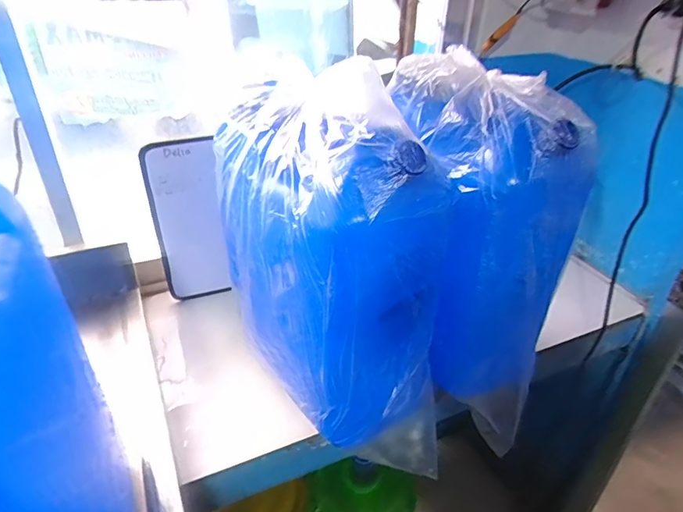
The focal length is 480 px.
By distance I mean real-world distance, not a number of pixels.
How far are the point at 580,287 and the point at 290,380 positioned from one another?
692 millimetres

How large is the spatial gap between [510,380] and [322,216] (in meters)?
0.399

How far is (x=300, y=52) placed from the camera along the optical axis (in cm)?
81.3

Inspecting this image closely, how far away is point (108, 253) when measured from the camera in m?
0.841

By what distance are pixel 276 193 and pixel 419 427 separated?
15.50 inches

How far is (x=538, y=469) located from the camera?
118.6 centimetres

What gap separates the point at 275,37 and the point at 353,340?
0.533m

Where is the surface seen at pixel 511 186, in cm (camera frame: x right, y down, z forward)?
(18.6, -7.6, 52.2)

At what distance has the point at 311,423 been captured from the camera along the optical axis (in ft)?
2.189

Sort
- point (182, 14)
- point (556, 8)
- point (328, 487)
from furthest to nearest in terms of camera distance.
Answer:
point (328, 487), point (556, 8), point (182, 14)

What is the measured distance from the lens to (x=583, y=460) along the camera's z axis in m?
1.158

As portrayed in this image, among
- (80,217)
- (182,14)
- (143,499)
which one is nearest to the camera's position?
(143,499)

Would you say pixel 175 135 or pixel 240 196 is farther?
pixel 175 135

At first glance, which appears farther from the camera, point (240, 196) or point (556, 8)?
point (556, 8)

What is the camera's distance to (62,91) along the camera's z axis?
0.708 metres

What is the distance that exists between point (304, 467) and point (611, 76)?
81.8cm

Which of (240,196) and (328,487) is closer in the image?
(240,196)

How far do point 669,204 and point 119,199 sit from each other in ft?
3.123

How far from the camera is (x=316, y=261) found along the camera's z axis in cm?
48.8

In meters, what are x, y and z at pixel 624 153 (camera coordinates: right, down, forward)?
(0.532, -0.193, 0.895)

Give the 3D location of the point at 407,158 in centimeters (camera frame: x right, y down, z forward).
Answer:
(6.1, -9.1, 44.6)

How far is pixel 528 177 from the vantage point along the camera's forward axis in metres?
0.522

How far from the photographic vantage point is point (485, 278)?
58.0cm
